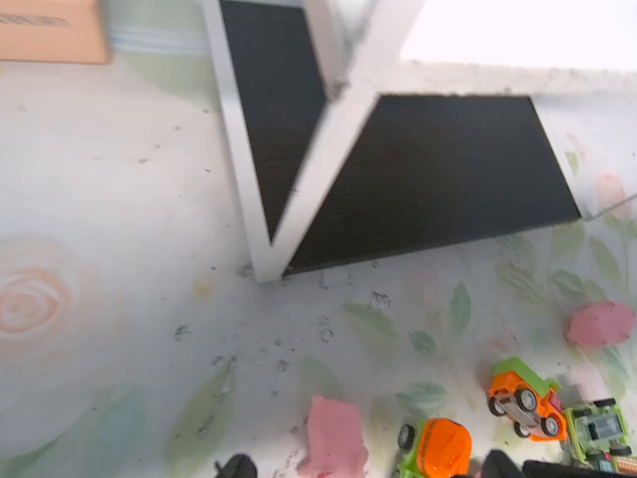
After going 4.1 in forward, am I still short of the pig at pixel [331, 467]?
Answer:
No
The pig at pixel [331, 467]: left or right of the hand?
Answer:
left
